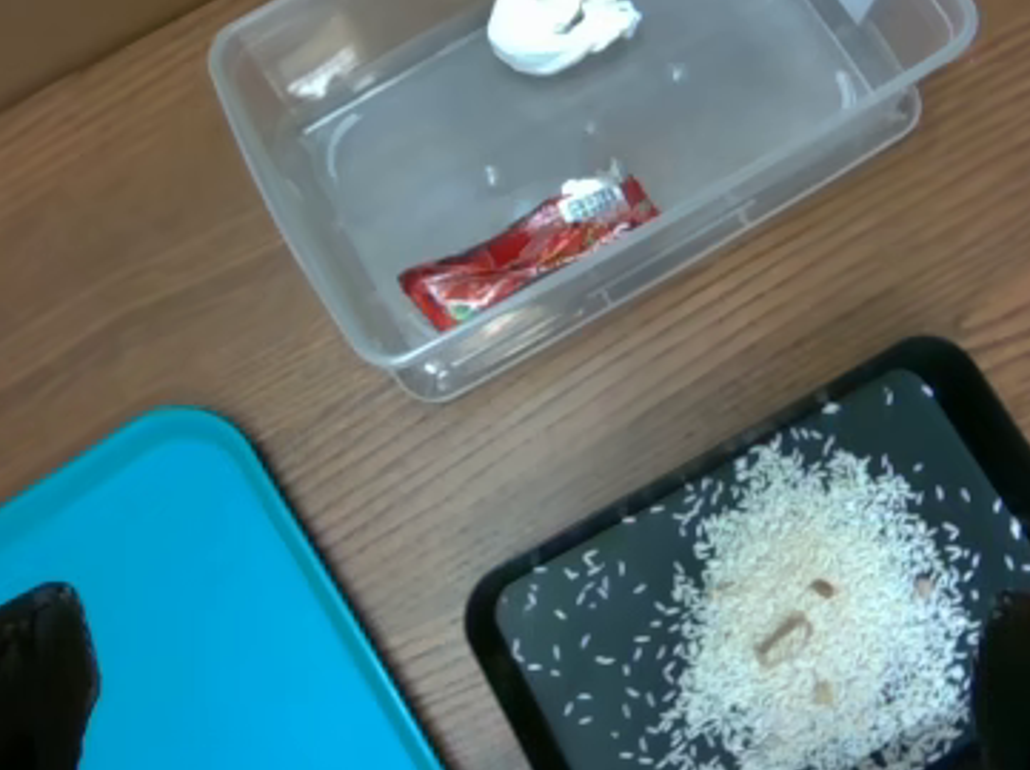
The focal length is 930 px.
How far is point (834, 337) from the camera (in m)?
0.486
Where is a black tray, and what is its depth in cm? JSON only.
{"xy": [914, 412], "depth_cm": 47.0}
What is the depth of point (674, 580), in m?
0.458
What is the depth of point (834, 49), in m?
0.520
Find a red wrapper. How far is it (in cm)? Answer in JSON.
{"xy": [603, 203], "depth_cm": 49.1}
